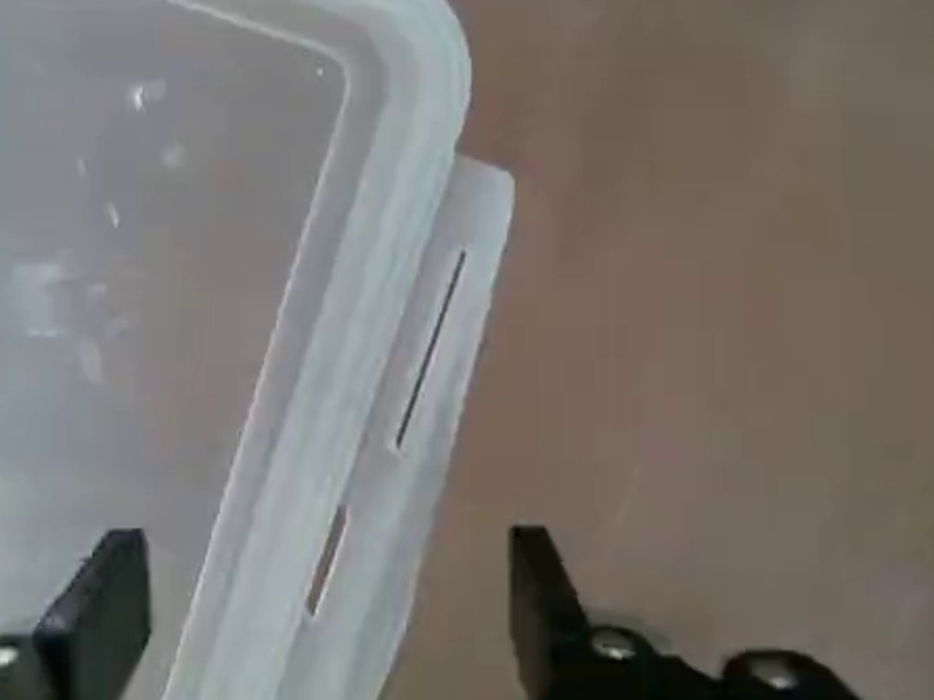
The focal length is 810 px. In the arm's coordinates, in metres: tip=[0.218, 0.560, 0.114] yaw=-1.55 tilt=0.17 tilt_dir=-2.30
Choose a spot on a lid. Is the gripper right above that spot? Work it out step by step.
Lid: pixel (80, 133)
Spot straight below the gripper: (329, 498)
Offset right in the image ≈ -0.064 m
Offset up in the image ≈ 0.073 m
Image right, in the arm's axes = (cos(yaw), sin(yaw)) = (cos(-1.55), sin(-1.55)) = (0.021, -1.000)
Image up, in the arm's axes = (-sin(yaw), cos(yaw)) = (1.000, 0.021)
Move = offset right × image right + offset up × image up = -0.064 × (0.021, -1.000) + 0.073 × (1.000, 0.021) = (0.072, 0.066) m
New position = tip + move = (0.218, 0.560) + (0.072, 0.066) = (0.290, 0.626) m
Length of the move = √(0.072² + 0.066²) = 0.098 m
Lined up (within 0.02 m)? 0.098 ≥ 0.02, so no
